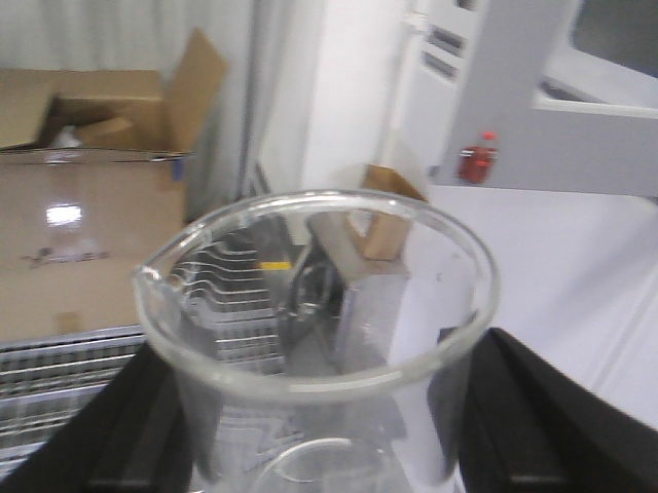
Question: Which is closest to the camera between pixel (291, 22) and pixel (51, 282)?
Answer: Pixel (51, 282).

Question: I want the one farther from the camera, pixel (71, 314) or pixel (578, 248).
Answer: Pixel (71, 314).

Question: Is pixel (50, 188) at less than 200 centimetres from the camera? (Y/N)
Answer: Y.

Question: Can you tell if pixel (334, 29) is more than 70 centimetres away from the camera? (Y/N)
Answer: Y.

Question: What is the direct line distance between pixel (334, 29) and pixel (578, 248)? Round it. Spell it out.
Answer: Ninety-eight centimetres.

Question: what depth is pixel (526, 333) at
Round it. Spell it out.
Answer: One hundred one centimetres.

